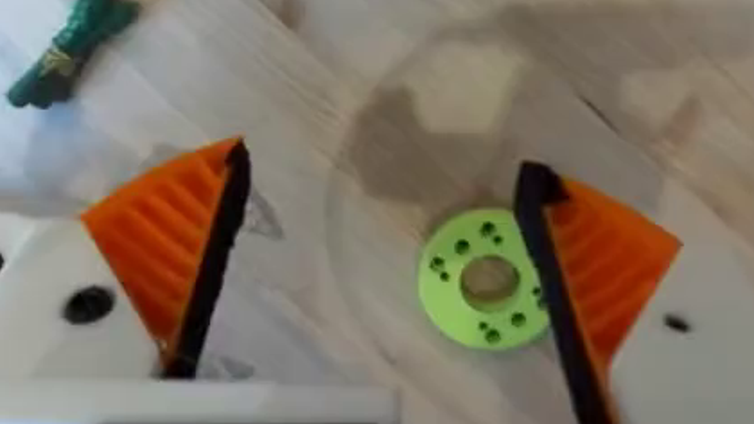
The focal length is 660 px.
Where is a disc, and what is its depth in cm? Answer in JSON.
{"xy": [485, 279], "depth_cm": 41.7}
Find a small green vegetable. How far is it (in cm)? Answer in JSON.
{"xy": [72, 42], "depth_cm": 42.2}
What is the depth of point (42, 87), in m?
0.430
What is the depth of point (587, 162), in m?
0.403
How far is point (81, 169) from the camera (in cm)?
45.6
